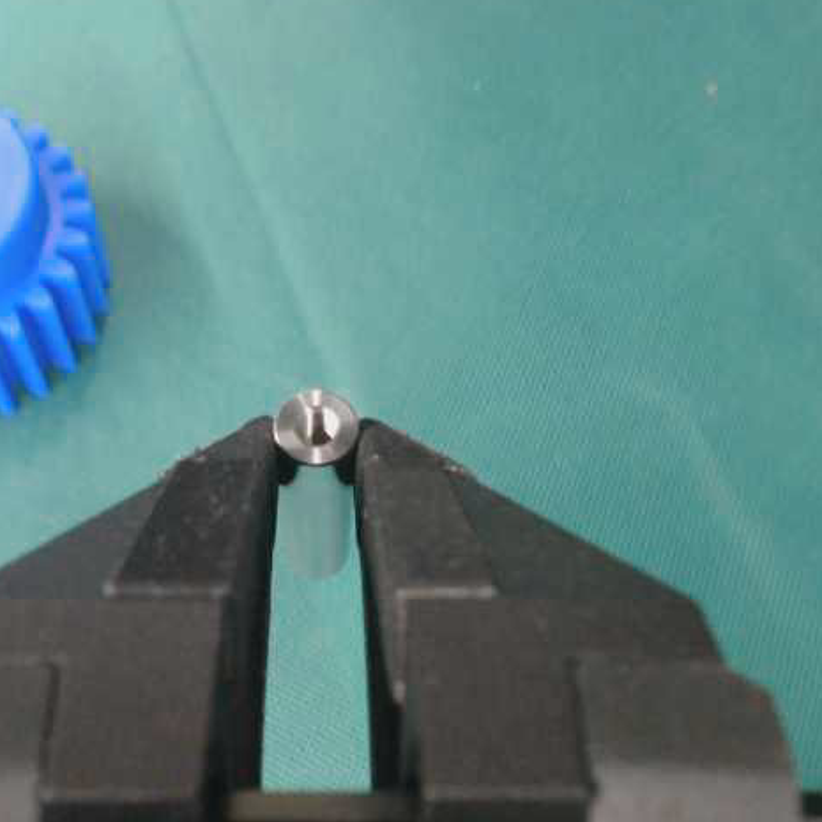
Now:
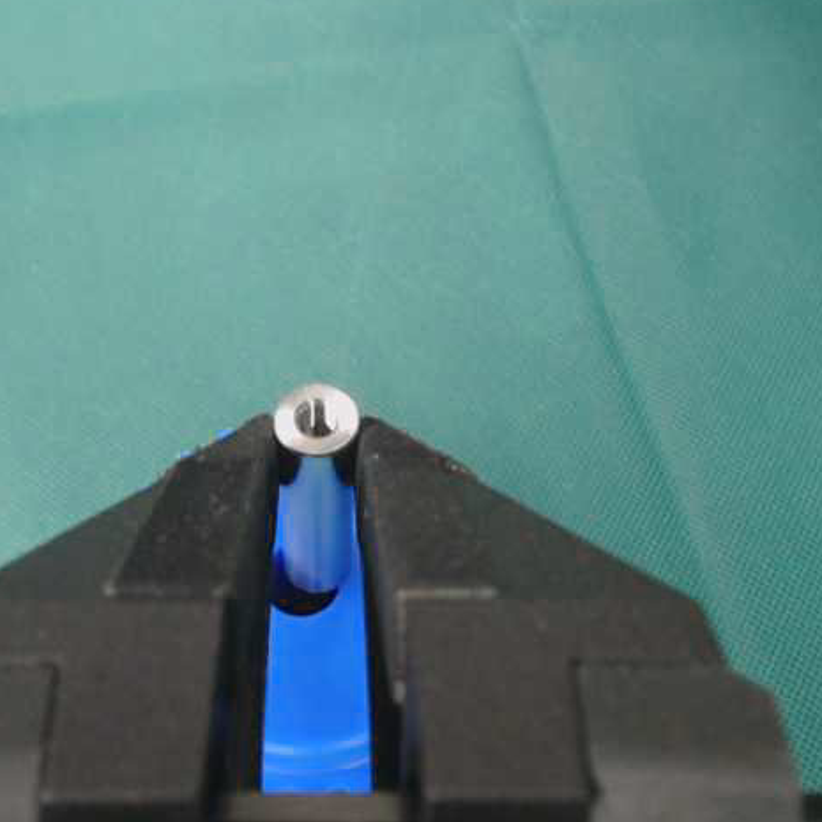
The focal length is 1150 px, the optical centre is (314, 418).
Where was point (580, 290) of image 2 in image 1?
[170, 33]
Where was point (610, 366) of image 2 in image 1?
[193, 82]
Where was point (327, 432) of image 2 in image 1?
moved
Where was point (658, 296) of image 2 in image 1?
[231, 30]
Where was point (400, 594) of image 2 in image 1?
on the gripper
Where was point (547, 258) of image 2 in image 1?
[144, 14]
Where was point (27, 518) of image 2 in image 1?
out of view
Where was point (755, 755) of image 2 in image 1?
on the gripper
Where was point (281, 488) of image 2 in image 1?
moved
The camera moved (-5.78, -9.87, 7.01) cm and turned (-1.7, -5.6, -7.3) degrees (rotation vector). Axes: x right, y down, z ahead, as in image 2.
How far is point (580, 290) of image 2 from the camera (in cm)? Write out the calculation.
Same point in image 1: (170, 33)
Lens distortion: small
Corrected for the turn = (170, 33) rotated by (1.7, 5.6, 7.3) degrees = (334, -11)
Parallax in y = -11 - 290 = -301 px
Pixels from centre = -11 - 418 = -429 px
Depth = (focal length × move down - pixels from centre × move ahead) / parallax = (1150 × (-9.87) - (-429) × 7.01) / (-301) = (-11350.5 - (-3007.29)) / (-301) = -8343.21 / (-301) = 27.7 cm
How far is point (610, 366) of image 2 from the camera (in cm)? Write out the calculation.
Same point in image 1: (193, 82)
Lens distortion: small
Corrected for the turn = (193, 82) rotated by (1.7, 5.6, 7.3) degrees = (351, 40)
Parallax in y = 40 - 366 = -326 px
Pixels from centre = 40 - 418 = -378 px
Depth = (focal length × move down - pixels from centre × move ahead) / parallax = (1150 × (-9.87) - (-378) × 7.01) / (-326) = (-11350.5 - (-2649.78)) / (-326) = -8700.72 / (-326) = 26.7 cm
